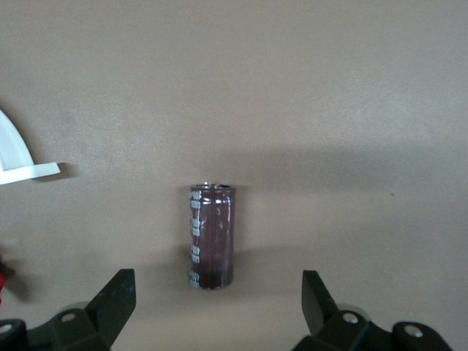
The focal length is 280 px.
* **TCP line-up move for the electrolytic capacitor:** left: 0.1 inches, up: 1.1 inches
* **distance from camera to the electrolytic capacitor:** 6.5 inches
